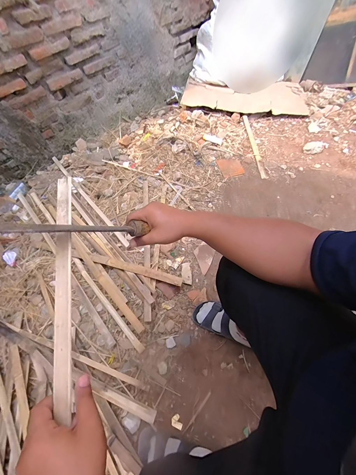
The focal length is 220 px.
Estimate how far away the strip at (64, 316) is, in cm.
33.7
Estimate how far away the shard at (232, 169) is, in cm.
127.9
